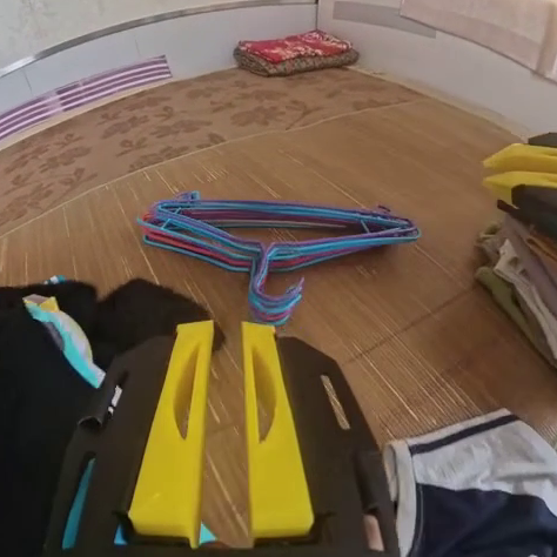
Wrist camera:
### i need the depth for pixel column 367, row 296
Answer in cm. Reply in plain English.
Maybe 52.2 centimetres.

### Order pixel column 294, row 300 and pixel column 183, row 281 by distance to the camera: which is closest? Reply in plain English.
Closer: pixel column 294, row 300

### Which is more close to camera, pixel column 162, row 82 or pixel column 22, row 186? Reply in plain English.
pixel column 22, row 186

### Quick check: how far is pixel column 292, row 108 from pixel column 212, row 147, in cm? Reply in plain English.
Approximately 40.8 centimetres.

### Distance of pixel column 292, row 108 from the lens, in cm? Reply in plain English.
114.9 centimetres from the camera.

